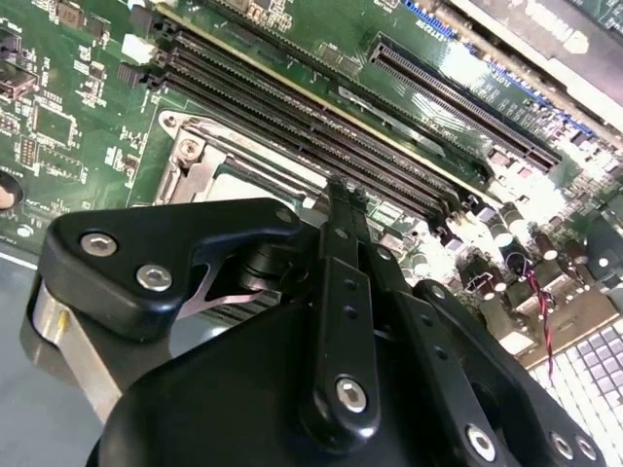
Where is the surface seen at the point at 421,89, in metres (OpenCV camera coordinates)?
(0.041, -0.051, 0.140)

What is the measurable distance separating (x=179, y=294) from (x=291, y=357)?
24 millimetres

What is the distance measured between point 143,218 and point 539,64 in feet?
0.292

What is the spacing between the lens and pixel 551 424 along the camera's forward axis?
0.264 feet

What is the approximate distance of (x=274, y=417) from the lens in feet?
0.199

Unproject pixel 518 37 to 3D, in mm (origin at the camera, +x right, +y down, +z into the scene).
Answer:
(41, -38, 75)

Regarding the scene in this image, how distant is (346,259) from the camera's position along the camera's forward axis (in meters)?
0.105

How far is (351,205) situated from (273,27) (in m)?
0.071

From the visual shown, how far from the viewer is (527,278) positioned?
18.3 centimetres

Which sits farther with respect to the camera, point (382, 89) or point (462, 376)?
point (382, 89)

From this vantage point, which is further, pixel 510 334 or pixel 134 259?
pixel 510 334

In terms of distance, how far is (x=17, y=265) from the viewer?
212mm

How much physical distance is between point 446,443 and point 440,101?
0.117 m

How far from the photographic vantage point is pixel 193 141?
0.532ft

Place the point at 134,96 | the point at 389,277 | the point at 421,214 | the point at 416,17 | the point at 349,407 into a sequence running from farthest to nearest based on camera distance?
the point at 421,214
the point at 134,96
the point at 416,17
the point at 389,277
the point at 349,407

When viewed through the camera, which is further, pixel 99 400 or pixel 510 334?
pixel 510 334

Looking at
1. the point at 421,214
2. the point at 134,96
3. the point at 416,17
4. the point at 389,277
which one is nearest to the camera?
the point at 389,277

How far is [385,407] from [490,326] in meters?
0.162

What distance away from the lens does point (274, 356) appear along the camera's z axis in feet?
0.235

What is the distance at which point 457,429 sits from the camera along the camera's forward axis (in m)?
0.064

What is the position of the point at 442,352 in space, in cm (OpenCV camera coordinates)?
(2.9, 2.6, 8.3)

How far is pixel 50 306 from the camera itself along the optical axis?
73 millimetres

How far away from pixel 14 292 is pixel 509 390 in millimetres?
232
